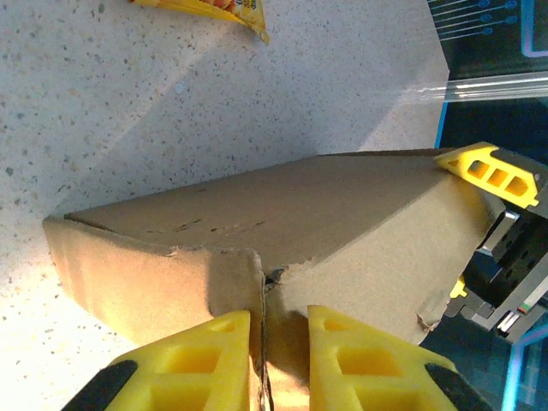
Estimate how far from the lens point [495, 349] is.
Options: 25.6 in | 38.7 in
25.6 in
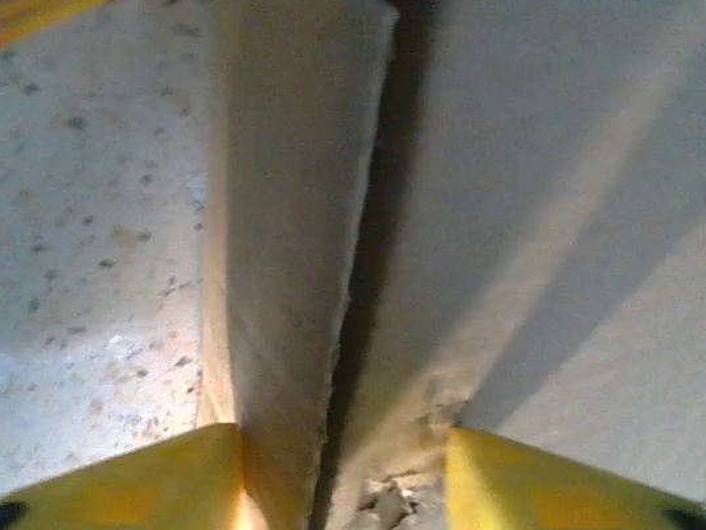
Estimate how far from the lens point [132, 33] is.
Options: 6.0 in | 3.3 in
3.3 in
